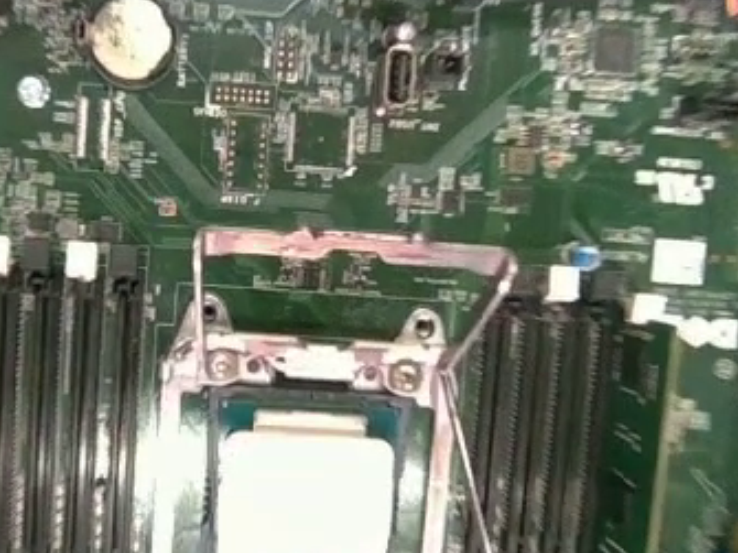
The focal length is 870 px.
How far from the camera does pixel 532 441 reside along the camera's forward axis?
0.234 meters

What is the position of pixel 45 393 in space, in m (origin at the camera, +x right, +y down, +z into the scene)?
(-0.082, 0.030, 0.214)

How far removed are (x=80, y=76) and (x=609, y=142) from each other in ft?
0.450

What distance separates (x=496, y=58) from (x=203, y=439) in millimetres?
124

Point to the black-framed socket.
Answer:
[175, 510]

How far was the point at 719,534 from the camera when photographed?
0.808 feet

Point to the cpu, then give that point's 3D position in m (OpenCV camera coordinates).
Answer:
(307, 496), at (-0.016, 0.056, 0.221)

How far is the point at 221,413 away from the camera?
21.9cm

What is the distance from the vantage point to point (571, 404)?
0.234m

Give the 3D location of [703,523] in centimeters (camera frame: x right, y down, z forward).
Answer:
(9.1, 6.7, 24.5)

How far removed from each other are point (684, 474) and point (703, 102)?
0.327ft

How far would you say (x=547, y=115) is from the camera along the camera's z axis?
23.1cm

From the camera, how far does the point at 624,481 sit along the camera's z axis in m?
0.221

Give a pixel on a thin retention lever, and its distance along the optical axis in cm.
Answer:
(470, 479), 23.2 cm

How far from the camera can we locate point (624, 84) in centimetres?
23.4

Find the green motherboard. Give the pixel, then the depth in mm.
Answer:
[622, 137], 234 mm

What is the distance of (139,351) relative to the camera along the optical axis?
218 mm

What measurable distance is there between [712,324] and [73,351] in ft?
0.552
